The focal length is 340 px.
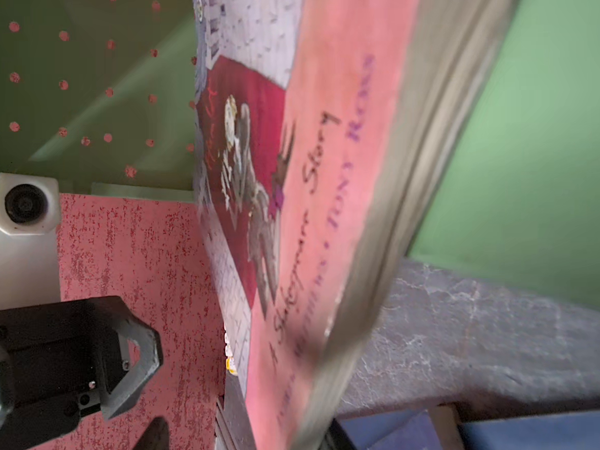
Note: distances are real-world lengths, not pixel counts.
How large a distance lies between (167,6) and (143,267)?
44.8cm

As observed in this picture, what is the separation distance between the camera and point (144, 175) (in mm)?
252

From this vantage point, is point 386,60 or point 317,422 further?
point 317,422

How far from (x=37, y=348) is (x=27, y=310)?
0.068 feet

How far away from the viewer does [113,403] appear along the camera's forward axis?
169mm

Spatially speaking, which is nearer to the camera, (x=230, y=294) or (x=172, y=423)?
(x=230, y=294)

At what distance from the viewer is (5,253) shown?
0.168 metres

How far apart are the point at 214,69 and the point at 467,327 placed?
7.10 inches

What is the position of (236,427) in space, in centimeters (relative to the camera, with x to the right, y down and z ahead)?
(-10.8, 31.3, 54.6)

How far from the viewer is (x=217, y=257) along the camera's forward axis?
150 millimetres

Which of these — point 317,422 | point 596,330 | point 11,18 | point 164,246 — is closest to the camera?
point 317,422

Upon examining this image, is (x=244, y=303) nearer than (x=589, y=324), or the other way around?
(x=244, y=303)

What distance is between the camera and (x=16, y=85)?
0.210 m

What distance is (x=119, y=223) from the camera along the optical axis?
1.862ft

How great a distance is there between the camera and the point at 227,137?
0.136 meters

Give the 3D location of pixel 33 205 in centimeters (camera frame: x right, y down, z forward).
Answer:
(-15.6, -1.1, 17.7)

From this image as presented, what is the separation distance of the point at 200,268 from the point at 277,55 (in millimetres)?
593

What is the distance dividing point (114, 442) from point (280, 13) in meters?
0.739

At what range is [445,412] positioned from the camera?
0.604 ft

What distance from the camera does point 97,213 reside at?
1.807 ft

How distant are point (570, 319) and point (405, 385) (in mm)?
105

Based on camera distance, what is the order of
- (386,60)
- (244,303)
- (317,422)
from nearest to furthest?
1. (386,60)
2. (317,422)
3. (244,303)

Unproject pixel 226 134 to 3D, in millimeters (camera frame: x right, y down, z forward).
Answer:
(-30, -34, 136)
